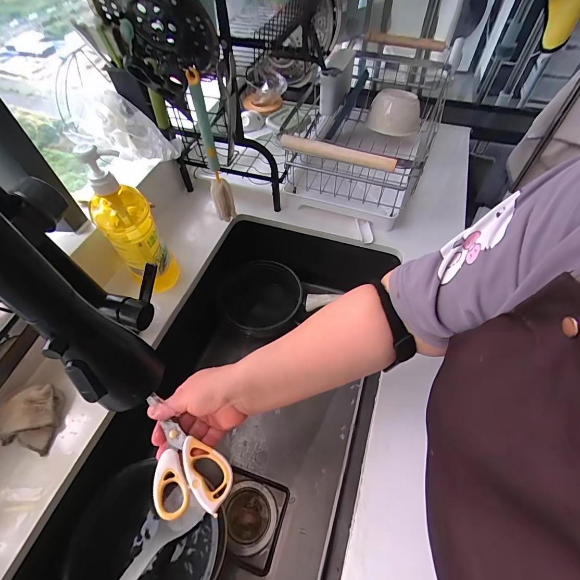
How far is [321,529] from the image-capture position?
0.546 meters

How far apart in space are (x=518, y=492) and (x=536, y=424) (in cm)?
4.4

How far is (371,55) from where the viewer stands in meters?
0.748

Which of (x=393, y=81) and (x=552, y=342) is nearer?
(x=552, y=342)

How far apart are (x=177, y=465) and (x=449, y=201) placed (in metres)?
1.093

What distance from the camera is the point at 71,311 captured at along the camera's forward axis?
18.2cm

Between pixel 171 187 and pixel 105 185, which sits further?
pixel 171 187

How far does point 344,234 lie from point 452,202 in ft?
2.082

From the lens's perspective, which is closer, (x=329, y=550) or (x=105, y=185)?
(x=105, y=185)

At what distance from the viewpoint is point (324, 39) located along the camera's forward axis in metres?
0.806

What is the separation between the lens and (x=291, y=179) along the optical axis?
68.4 cm

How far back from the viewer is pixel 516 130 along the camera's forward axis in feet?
2.942

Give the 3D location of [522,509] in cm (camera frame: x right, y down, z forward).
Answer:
(14.0, 13.2, 19.0)

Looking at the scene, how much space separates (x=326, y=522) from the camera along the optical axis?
0.554m

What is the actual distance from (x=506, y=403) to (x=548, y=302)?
72 millimetres

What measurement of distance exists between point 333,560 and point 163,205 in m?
0.794

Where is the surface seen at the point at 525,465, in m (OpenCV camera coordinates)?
(0.141, 0.105, 0.189)

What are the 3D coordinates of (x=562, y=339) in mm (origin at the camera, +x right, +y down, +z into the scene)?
(156, 28, 181)

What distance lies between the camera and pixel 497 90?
96.7cm

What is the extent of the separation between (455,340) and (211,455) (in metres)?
0.288

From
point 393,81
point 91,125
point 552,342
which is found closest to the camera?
point 552,342

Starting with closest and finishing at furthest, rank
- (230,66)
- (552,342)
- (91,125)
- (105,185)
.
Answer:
(552,342), (105,185), (230,66), (91,125)

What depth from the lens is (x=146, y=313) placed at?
457 mm
